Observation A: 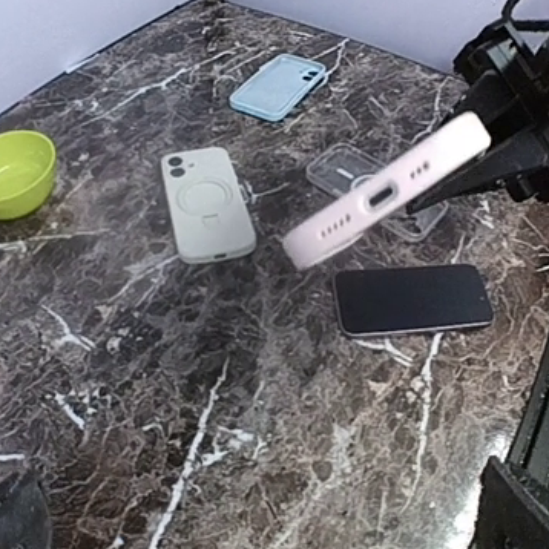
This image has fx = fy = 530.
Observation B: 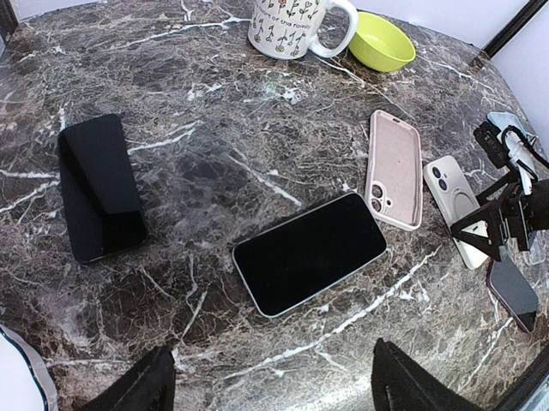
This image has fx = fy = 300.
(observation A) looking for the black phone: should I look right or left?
right
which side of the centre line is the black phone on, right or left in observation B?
left
